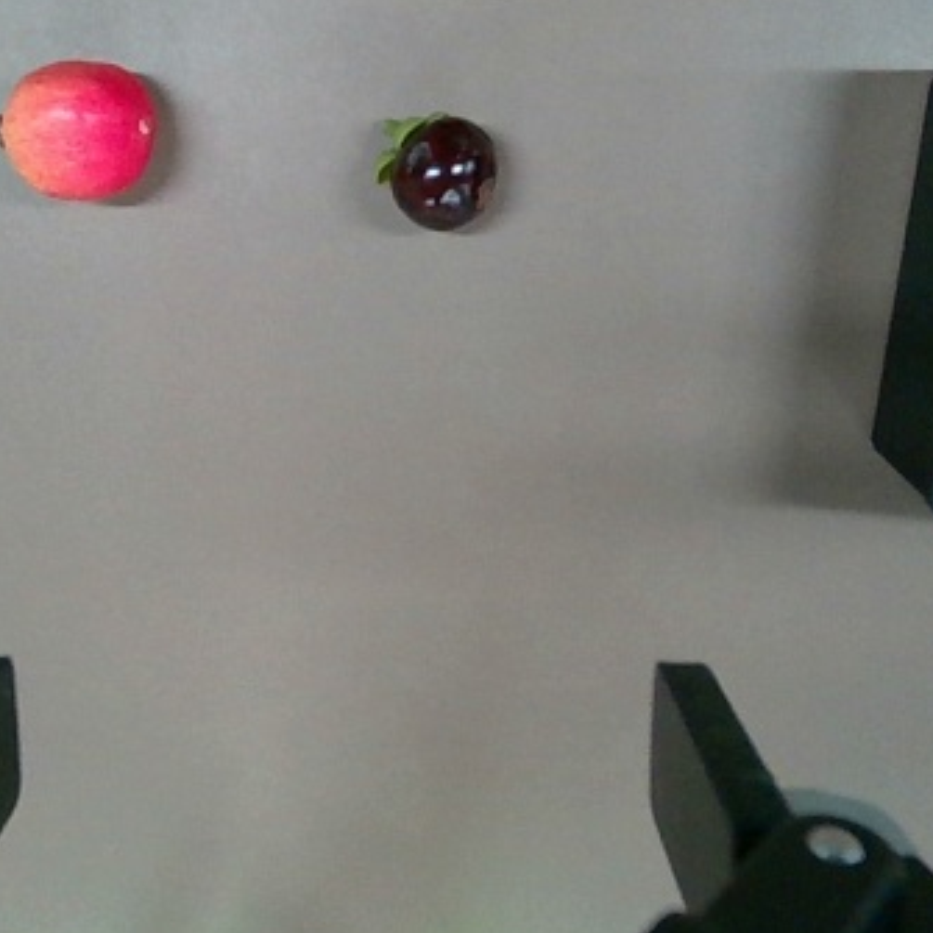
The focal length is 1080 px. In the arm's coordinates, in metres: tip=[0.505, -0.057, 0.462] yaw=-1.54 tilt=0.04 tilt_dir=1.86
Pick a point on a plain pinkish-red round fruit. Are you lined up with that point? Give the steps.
Plain pinkish-red round fruit: at (73, 129)
Spot straight below the gripper: (412, 338)
Gap right in the picture ~ -0.170 m
Gap up in the picture ~ 0.120 m
Picture right, in the arm's axes = (cos(yaw), sin(yaw)) = (cos(-1.54), sin(-1.54)) = (0.031, -1.000)
Picture up, in the arm's axes = (-sin(yaw), cos(yaw)) = (1.000, 0.031)
Move = gap right * picture right + gap up * picture up = -0.170 * (0.031, -1.000) + 0.120 * (1.000, 0.031) = (0.115, 0.174) m
New position = tip + move = (0.505, -0.057) + (0.115, 0.174) = (0.620, 0.117) m
Length of the move = sqrt(0.115**2 + 0.174**2) = 0.209 m
Lined up (within 0.02 m)? 0.209 >= 0.02, so no
